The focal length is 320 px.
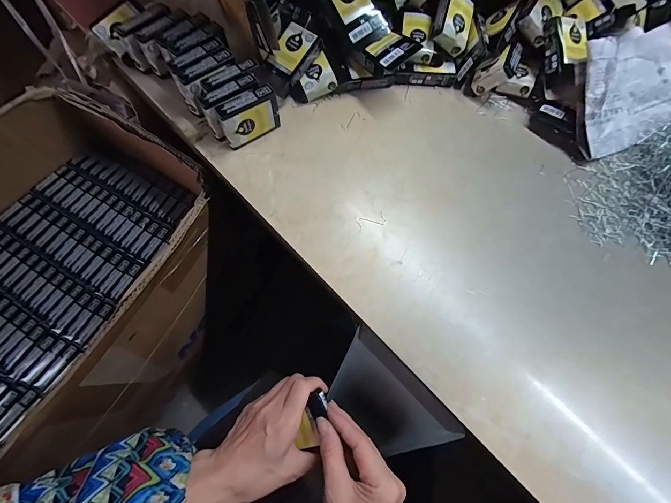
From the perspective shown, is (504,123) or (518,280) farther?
(504,123)

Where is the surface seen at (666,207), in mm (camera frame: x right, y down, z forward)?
(408, -54, 389)

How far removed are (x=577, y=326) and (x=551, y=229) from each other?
0.12m

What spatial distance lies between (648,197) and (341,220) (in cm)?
39.5

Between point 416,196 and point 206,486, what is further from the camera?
point 416,196

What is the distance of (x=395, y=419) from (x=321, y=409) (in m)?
0.10

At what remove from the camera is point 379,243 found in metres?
0.38

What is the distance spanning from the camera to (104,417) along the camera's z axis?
46.3 centimetres

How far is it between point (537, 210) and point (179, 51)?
1.593ft

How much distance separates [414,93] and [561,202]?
0.25 metres

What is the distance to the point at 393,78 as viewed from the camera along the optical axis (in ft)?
1.48

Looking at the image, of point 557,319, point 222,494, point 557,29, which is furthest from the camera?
point 557,29

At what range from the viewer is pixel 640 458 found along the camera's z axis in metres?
0.30

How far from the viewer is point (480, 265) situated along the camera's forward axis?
36.7 cm

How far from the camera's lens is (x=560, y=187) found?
0.41 metres

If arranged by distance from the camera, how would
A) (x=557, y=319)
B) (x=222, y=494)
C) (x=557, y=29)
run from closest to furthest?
(x=222, y=494), (x=557, y=319), (x=557, y=29)

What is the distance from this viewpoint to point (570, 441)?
1.024 ft

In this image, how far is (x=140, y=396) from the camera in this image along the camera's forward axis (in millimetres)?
545

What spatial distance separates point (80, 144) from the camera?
1.873 feet

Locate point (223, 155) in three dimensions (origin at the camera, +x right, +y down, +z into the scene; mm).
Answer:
(-145, -124, 408)

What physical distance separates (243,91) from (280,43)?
3.71 inches

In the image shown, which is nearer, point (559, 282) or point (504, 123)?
point (559, 282)

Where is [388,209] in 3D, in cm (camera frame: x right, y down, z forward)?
(6.6, -5.2, 39.2)
